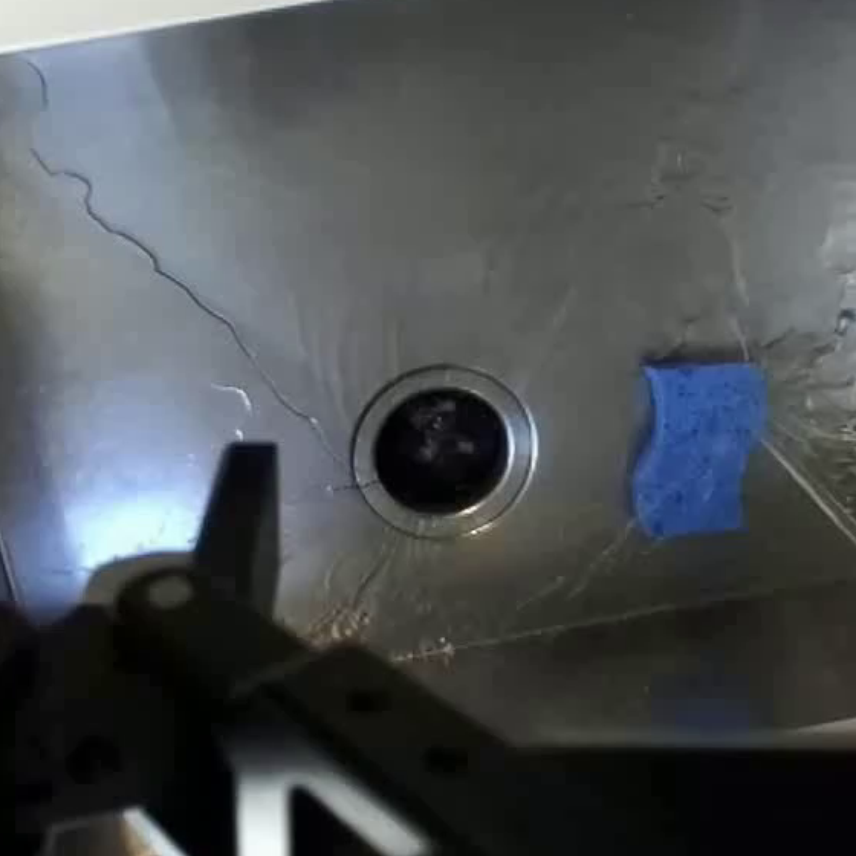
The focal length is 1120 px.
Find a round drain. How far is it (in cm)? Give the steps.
Location: (442, 450)
Opposite edges: (379, 515), (505, 388)
Span in the image = √((505 - 379)² + (515 - 388)²) = 179 px
Real span ≈ 11.5 cm
Depth = focal length × real span / span in the image = 1120 × 11.5 / 179 = 72.0 cm
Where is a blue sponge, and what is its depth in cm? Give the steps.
Location: (706, 396)
Opposite edges: (689, 532), (707, 364)
Span in the image = √((707 - 689)² + (532 - 364)²) = 169 px
Real span ≈ 11.2 cm
Depth = focal length × real span / span in the image = 1120 × 11.2 / 169 = 74.2 cm
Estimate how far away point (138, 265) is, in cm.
65.8
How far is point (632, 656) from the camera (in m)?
0.715
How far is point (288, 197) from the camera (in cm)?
65.4
